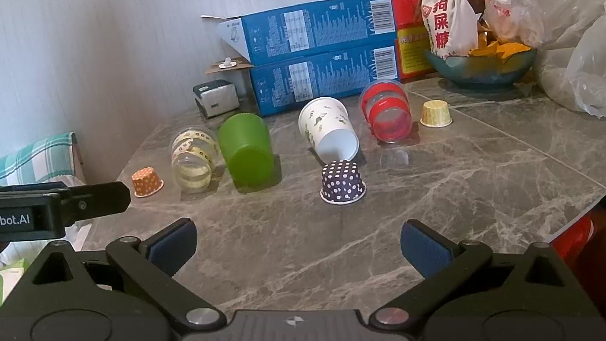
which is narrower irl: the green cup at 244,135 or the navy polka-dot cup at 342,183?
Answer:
The navy polka-dot cup.
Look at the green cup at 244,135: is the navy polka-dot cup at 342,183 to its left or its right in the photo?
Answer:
Right.
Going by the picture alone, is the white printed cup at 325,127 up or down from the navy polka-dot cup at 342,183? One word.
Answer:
Up.
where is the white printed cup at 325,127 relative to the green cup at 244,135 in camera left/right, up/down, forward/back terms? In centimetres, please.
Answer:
Right by 9.8 cm, up by 0.9 cm, back by 1.1 cm.
